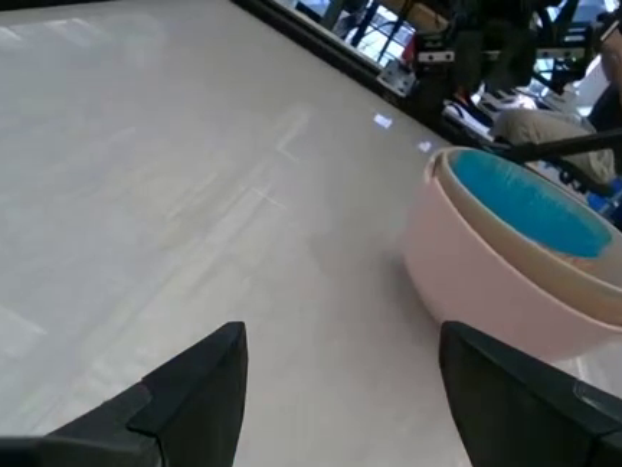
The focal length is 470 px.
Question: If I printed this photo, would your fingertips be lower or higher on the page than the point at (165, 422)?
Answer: In the photo, the fingertips appear higher than the point at (165, 422).

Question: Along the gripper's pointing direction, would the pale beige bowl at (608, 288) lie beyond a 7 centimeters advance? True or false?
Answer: True

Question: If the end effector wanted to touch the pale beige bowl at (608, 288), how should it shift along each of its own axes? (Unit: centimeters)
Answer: In the tool frame, the offset from the fingertips to the pale beige bowl at (608, 288) is 15.8 centimeters to the right, 4.4 centimeters down and 13.7 centimeters forward.

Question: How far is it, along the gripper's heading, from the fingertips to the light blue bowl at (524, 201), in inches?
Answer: The approach-axis offset between the TCP and the light blue bowl at (524, 201) is 11.0 inches.

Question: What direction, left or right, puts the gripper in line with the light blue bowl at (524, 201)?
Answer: The lateral correction needed for the light blue bowl at (524, 201) is to the right.

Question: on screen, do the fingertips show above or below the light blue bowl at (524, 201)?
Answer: The fingertips appear below the light blue bowl at (524, 201) in the shot.

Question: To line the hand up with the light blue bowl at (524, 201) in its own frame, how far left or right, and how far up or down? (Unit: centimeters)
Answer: The alignment correction needed for the light blue bowl at (524, 201) in the gripper's own frame is 17.2 centimeters to the right and 2.6 centimeters down.

